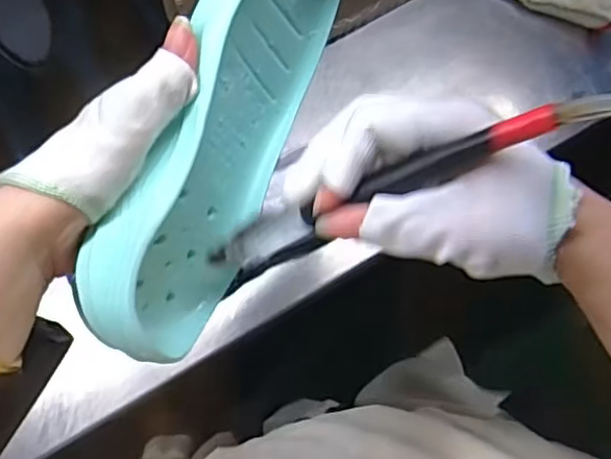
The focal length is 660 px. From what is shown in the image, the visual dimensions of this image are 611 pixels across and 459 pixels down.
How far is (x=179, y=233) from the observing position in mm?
319

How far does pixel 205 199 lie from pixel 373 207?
0.307 feet

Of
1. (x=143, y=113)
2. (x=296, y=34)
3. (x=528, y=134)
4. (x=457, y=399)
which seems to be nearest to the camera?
(x=528, y=134)

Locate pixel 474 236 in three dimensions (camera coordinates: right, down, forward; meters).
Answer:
(0.067, 0.002, 0.260)

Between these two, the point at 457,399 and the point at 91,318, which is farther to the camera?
the point at 457,399

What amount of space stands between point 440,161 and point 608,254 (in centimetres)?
7.7

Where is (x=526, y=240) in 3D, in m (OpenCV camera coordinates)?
(0.087, 0.004, 0.261)

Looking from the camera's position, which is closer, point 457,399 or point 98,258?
point 98,258

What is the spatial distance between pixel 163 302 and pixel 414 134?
0.146 metres

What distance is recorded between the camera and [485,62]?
663mm

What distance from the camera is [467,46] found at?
668 mm

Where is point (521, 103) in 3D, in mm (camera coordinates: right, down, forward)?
(218, -127, 655)

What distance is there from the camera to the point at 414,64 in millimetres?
669

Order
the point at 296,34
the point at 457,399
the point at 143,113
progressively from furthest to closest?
the point at 457,399 > the point at 296,34 > the point at 143,113

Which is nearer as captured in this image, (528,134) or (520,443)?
(528,134)

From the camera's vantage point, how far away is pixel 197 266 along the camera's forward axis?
0.331 meters

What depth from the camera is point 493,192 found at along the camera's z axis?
26.1cm

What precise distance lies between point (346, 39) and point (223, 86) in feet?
1.258

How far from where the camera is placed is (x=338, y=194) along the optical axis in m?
0.281

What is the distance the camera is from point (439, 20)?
0.674 m

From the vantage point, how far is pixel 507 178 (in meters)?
0.262

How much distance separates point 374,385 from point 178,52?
67.7cm

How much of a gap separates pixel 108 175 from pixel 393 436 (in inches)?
7.11
